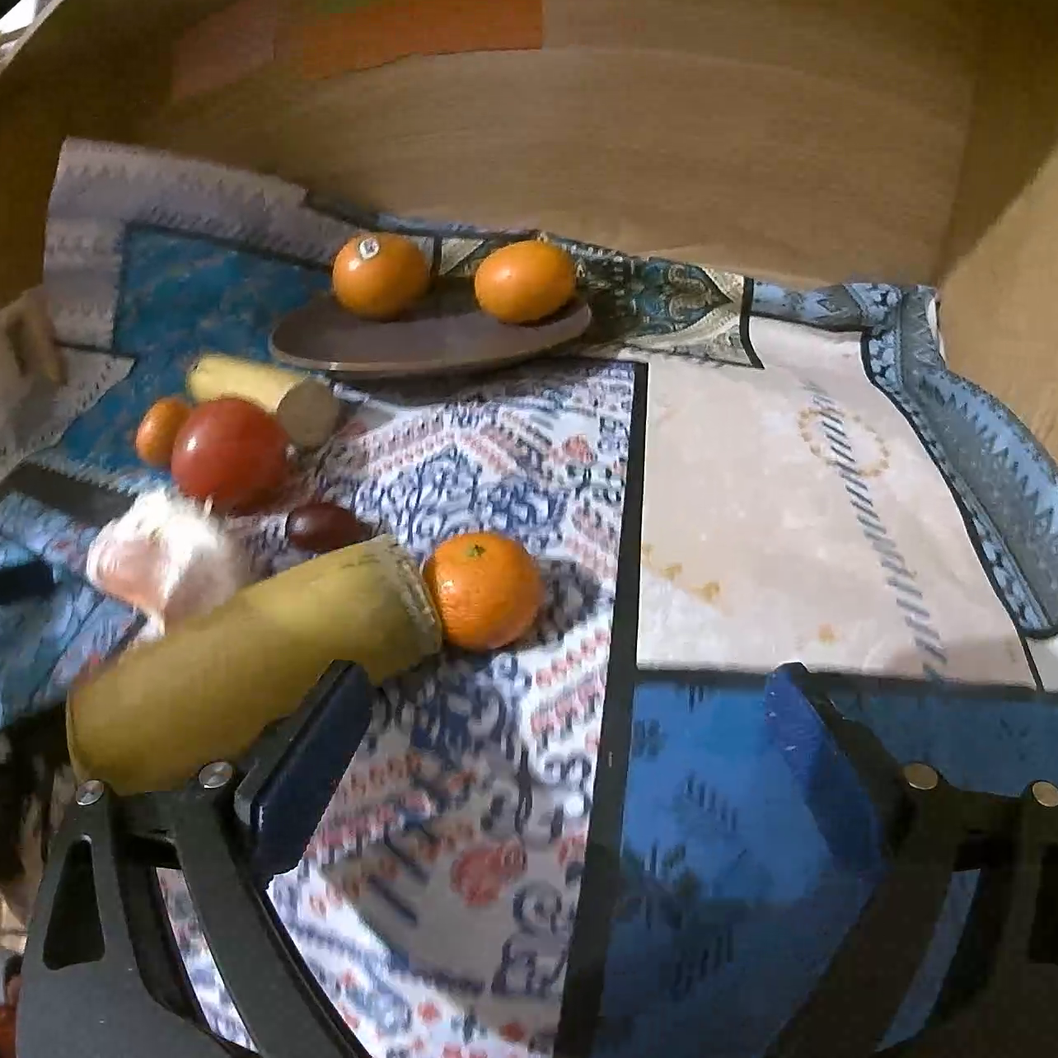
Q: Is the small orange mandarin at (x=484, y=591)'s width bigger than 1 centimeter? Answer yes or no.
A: Yes
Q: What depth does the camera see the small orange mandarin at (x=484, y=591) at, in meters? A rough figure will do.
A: About 0.13 meters.
